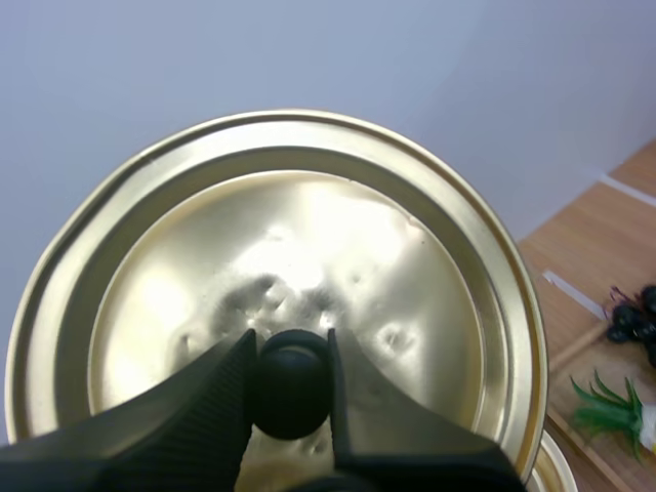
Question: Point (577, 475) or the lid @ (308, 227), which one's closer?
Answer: the lid @ (308, 227)

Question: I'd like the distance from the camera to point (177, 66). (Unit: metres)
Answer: about 0.238 m

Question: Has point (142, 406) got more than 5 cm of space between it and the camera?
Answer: yes

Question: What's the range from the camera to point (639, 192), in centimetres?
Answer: about 51.7 cm

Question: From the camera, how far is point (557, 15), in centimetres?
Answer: about 35.2 cm

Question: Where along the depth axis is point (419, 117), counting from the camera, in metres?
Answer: about 0.346 m

